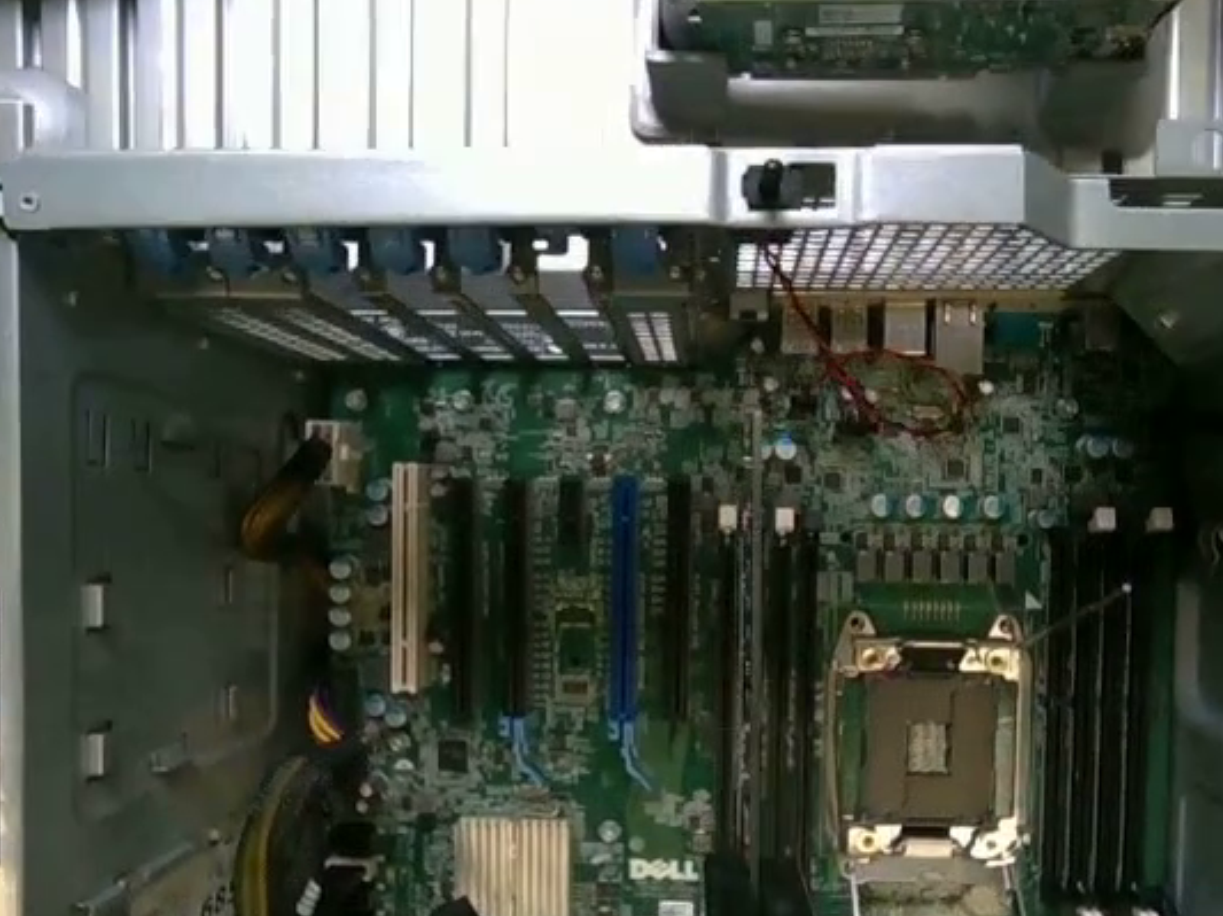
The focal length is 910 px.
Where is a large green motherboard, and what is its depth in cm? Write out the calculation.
Position in the image: (659, 618)
Edges: (333, 661), (1166, 661)
Size in pixels = 1166 − 333 = 833 px
Actual size ≈ 32.0 cm
Depth = focal length × actual size ÷ size in pixels = 910 × 32.0 ÷ 833 = 35.0 cm
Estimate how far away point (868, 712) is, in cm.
34.5
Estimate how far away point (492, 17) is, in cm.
36.1
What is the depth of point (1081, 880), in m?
0.341
